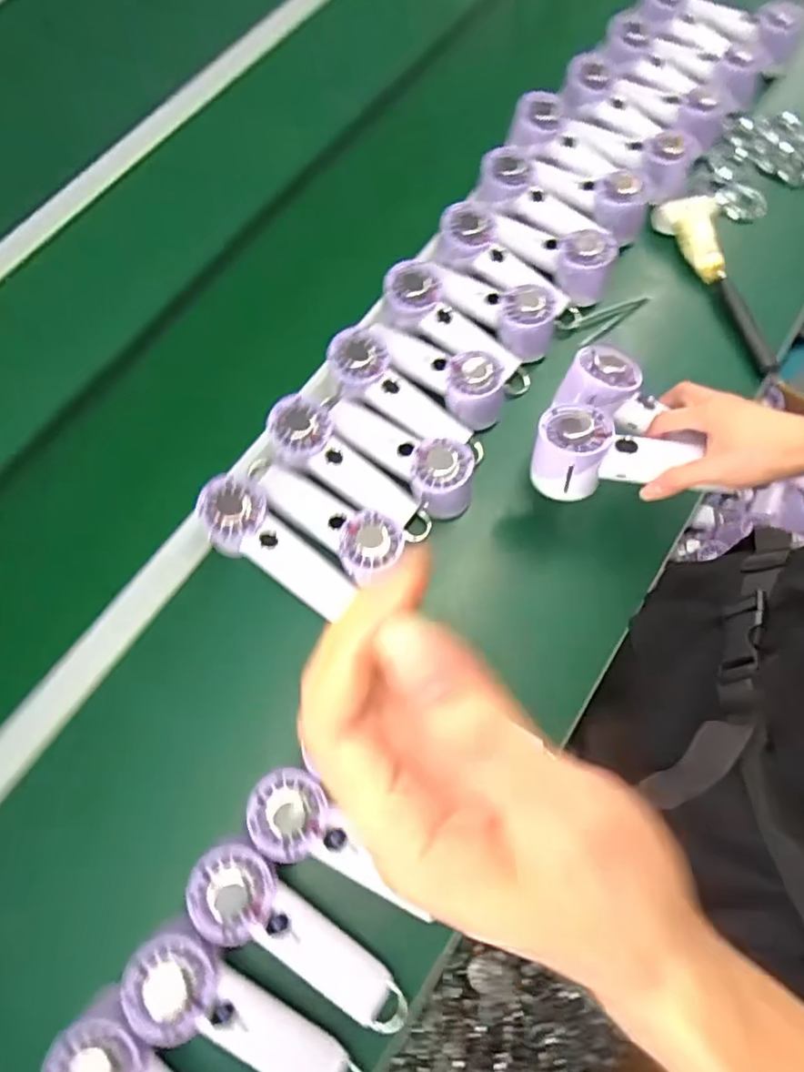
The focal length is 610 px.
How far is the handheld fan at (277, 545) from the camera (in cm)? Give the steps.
Edge pixels: (206, 484), (337, 618)
Physical size ≈ 18.2 cm
Size in pixels = √((337 - 206)² + (618 - 484)²) = 187 px
Distance = focal length · physical size / size in pixels = 610 · 18.2 / 187 = 59.4 cm
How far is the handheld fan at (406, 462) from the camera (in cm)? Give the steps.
Edge pixels: (329, 414), (473, 470)
Physical size ≈ 16.0 cm
Size in pixels = √((473 - 329)² + (470 - 414)²) = 155 px
Distance = focal length · physical size / size in pixels = 610 · 16.0 / 155 = 63.0 cm
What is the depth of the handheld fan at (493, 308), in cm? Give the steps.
Edge pixels: (433, 264), (545, 355)
Physical size ≈ 16.6 cm
Size in pixels = √((545 - 433)² + (355 - 264)²) = 144 px
Distance = focal length · physical size / size in pixels = 610 · 16.6 / 144 = 70.3 cm
